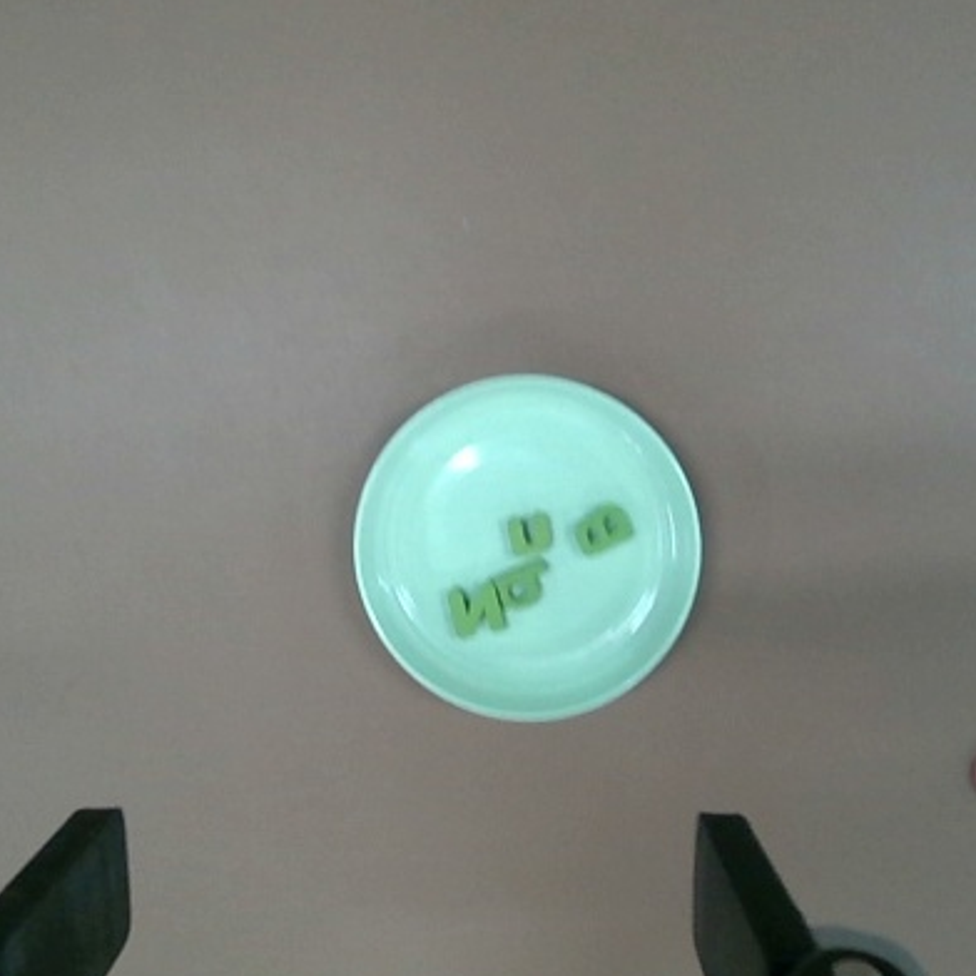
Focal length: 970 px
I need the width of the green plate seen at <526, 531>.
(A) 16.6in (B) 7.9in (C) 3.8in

B

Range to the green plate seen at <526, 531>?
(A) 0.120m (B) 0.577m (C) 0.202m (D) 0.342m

B

